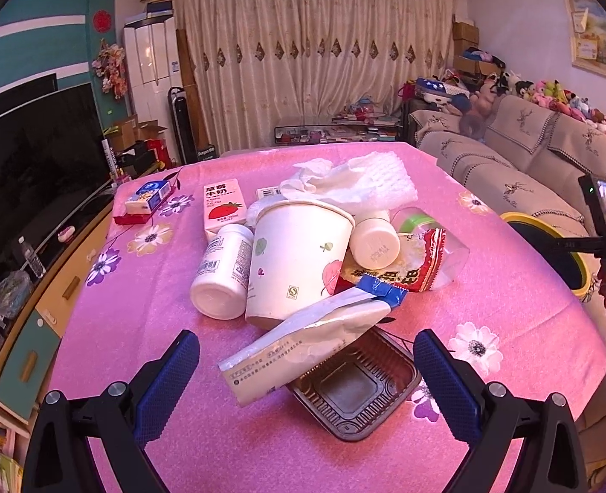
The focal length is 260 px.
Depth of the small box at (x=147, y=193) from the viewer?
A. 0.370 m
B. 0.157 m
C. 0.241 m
A. 0.370 m
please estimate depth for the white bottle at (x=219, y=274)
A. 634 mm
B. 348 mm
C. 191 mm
C. 191 mm
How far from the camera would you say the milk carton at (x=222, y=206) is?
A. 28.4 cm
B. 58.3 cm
A. 28.4 cm
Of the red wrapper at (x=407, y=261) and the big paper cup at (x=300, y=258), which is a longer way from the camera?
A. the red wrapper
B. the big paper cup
A. the red wrapper
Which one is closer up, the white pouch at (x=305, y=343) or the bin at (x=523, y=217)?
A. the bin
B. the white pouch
B. the white pouch
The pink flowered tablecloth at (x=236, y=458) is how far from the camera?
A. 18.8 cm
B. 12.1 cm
B. 12.1 cm
